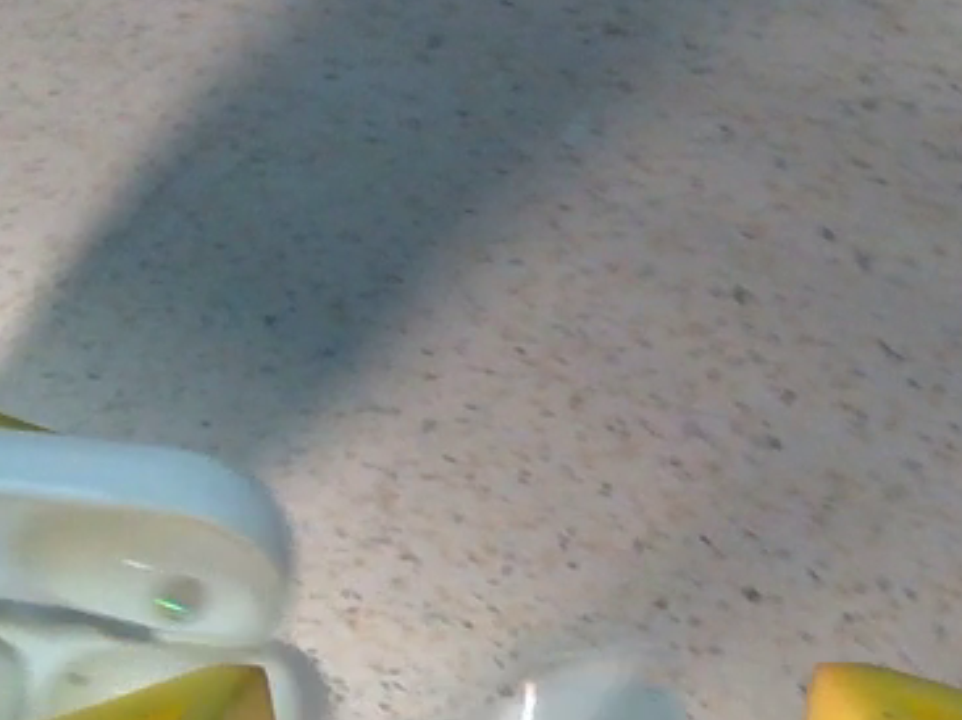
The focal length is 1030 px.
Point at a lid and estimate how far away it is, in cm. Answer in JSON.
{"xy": [153, 537], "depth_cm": 10.2}
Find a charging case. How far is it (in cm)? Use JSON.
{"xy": [19, 576], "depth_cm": 10.7}
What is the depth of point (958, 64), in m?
0.25
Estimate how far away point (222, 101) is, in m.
0.37
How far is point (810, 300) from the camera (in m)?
0.26
